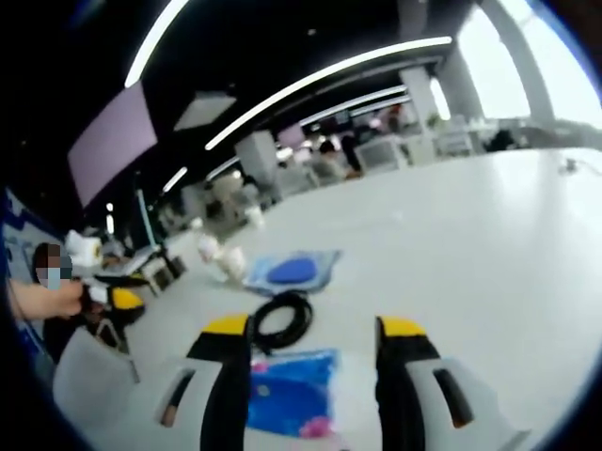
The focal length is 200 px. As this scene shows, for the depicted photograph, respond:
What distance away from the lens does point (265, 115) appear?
14.762ft

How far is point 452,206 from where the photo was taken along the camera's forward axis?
0.389 meters

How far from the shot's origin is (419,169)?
0.782m

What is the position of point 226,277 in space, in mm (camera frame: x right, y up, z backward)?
(-226, -130, -497)

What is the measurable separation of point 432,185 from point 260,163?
14.769ft

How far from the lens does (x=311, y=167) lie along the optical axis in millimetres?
2759

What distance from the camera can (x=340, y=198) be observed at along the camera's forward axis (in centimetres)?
80.6

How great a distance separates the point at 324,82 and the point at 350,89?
0.711 metres

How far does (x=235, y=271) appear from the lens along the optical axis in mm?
436

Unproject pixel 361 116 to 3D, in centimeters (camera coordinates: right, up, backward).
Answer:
(132.1, 290.0, -438.2)

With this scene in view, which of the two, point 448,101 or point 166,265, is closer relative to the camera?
point 166,265

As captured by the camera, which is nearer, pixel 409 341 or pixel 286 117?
pixel 409 341

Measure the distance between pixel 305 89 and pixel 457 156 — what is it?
3933 mm

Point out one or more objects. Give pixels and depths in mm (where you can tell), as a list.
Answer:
- cable coil (282, 319)
- blue packet (287, 390): 152 mm
- pouch (293, 271): 389 mm

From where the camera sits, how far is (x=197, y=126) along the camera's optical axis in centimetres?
301.8

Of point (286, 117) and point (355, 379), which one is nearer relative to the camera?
point (355, 379)

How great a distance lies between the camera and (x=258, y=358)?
0.727 feet

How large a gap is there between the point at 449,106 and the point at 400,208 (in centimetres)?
538.5
